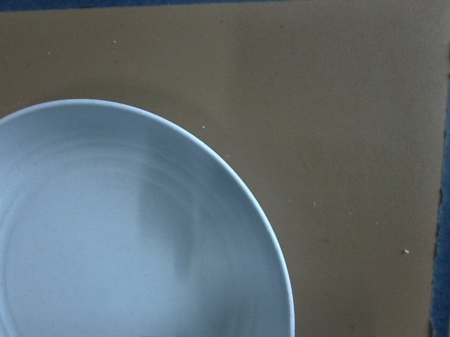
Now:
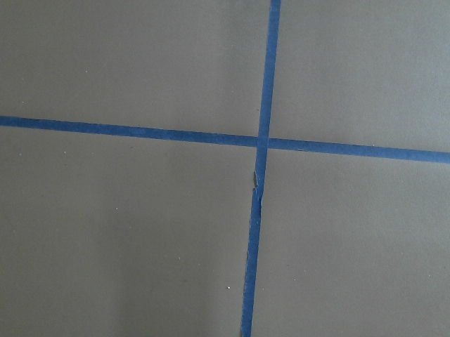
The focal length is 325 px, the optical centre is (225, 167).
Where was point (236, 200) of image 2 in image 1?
[416, 97]
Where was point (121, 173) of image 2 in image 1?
[207, 66]
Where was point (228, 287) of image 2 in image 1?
[405, 251]
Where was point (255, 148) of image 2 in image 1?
out of view
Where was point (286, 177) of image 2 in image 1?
out of view
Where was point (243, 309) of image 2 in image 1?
[434, 287]
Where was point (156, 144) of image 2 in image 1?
[263, 11]
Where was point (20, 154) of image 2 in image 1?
[48, 53]
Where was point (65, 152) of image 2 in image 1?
[114, 42]
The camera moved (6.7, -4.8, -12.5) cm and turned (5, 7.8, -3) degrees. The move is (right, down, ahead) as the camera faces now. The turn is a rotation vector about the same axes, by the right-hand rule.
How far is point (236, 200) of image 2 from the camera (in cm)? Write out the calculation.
Match in image 1: (416, 97)
Lens distortion: small
Corrected for the turn = (416, 97) rotated by (-5, -7.8, 3) degrees = (361, 138)
Disparity in x = 361 − 236 = 125 px
Pixels from centre = 361 − 225 = 136 px
Depth = (focal length × move right − pixels from centre × move ahead) ÷ disparity = (325 × 6.7 − 136 × (-12.5)) ÷ 125 = (2177.5 − (-1700)) ÷ 125 = 3877.5 ÷ 125 = 31.0 cm
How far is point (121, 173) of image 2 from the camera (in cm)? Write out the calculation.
Match in image 1: (207, 66)
Lens distortion: small
Corrected for the turn = (207, 66) rotated by (-5, -7.8, 3) degrees = (168, 93)
Disparity in y = 93 − 173 = -80 px
Pixels from centre = 93 − 167 = -74 px
Depth = (focal length × move down − pixels from centre × move ahead) ÷ disparity = (325 × (-4.8) − (-74) × (-12.5)) ÷ (-80) = (-1560 − 925) ÷ (-80) = -2485 ÷ (-80) = 31.1 cm
